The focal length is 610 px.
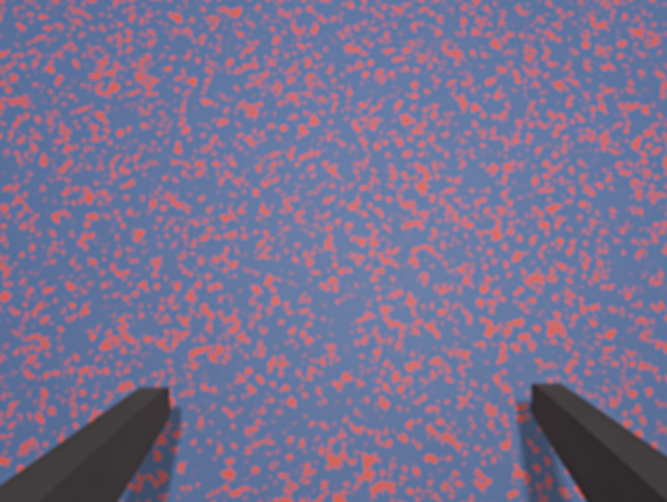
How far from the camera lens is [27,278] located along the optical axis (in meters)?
0.19

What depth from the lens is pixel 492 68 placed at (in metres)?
0.20

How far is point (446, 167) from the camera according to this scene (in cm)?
19.2

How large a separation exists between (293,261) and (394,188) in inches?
1.54

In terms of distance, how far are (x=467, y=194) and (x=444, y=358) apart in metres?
0.05

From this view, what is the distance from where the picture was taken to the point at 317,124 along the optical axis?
0.650ft

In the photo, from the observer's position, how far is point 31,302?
18.9 centimetres

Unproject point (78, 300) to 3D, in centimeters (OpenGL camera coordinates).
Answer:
(-7.7, -1.5, -18.9)

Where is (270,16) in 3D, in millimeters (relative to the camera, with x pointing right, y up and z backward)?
(-21, 81, -208)

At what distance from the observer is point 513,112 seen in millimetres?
196

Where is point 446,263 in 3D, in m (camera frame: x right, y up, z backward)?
(0.035, -0.004, -0.185)

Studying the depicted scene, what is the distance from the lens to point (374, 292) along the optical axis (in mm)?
184

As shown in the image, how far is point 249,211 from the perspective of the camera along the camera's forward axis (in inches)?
7.58

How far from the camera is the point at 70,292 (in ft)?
0.62
